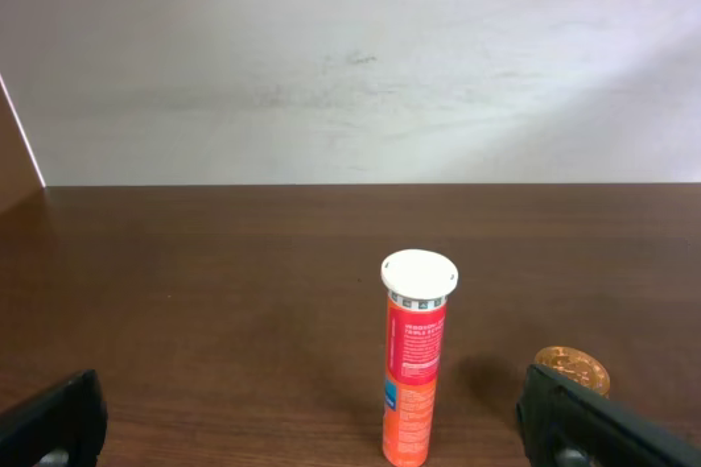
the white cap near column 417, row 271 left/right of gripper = right
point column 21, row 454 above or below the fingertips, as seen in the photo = below
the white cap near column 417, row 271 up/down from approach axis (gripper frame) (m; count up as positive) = -0.024
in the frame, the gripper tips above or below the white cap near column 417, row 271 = below
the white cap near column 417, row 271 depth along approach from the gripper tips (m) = 0.093
